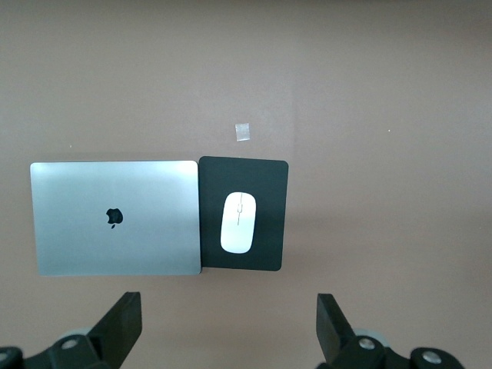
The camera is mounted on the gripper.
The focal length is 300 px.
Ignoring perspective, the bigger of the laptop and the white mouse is the laptop.
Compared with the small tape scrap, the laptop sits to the left in the photo.
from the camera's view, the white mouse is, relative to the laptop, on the right.
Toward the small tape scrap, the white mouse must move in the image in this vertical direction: up.
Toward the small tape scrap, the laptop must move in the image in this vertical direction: up.
